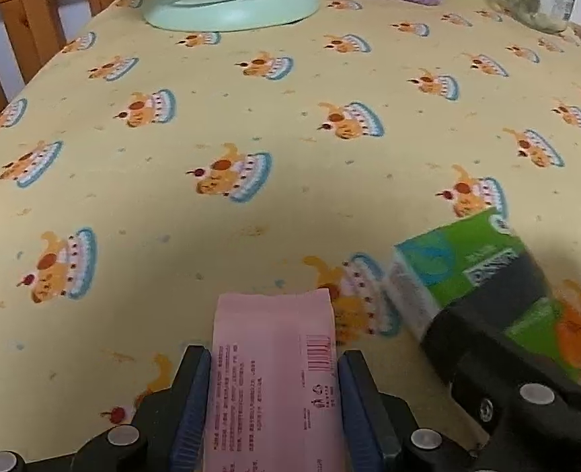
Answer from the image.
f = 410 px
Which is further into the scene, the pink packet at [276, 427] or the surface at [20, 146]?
the surface at [20, 146]
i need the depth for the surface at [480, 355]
about 3.6 in
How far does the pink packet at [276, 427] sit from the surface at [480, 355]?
about 2.3 in
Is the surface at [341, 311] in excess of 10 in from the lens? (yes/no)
no
